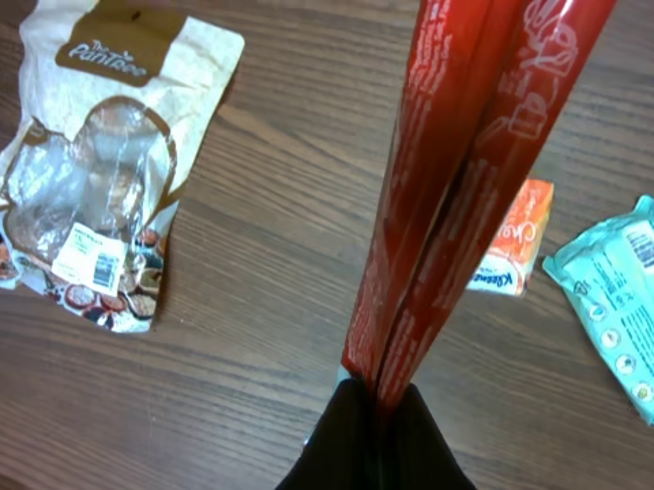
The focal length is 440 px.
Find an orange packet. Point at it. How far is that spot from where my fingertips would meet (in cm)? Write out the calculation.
Where the fingertips would meet: pixel (383, 405), depth ~ 9.5 cm
Orange packet: pixel (514, 256), depth ~ 26.9 cm
Forward = object depth - fingertip depth = 26.9 - 9.5 = 17.4 cm
Right of the fingertips ~ 7.9 cm
Down from the fingertips ~ -2.7 cm
Straight-line distance = sqrt(forward**2 + right**2 + down**2) = sqrt(17.4**2 + 7.9**2 + (-2.7)**2) = 19.3 cm
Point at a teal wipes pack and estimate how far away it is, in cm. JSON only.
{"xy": [647, 306], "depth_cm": 26.8}
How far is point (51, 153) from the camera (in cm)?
31.3
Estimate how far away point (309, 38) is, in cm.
30.0
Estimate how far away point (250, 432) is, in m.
0.331
